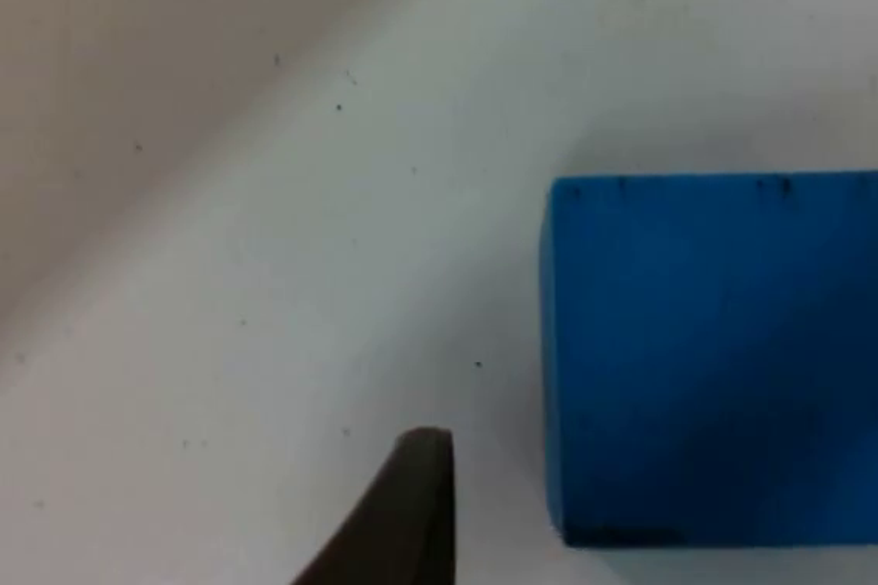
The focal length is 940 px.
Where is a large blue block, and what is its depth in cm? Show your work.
Position in the image: (737, 395)
Opposite edges: (736, 175), (744, 545)
Apparent size = √((744 - 736)² + (545 - 175)²) = 370 px
Actual size ≈ 4.9 cm
Depth = focal length · actual size / apparent size = 940 · 4.9 / 370 = 12.4 cm
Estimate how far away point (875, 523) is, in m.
0.121
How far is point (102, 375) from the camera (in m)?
0.174
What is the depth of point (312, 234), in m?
0.181
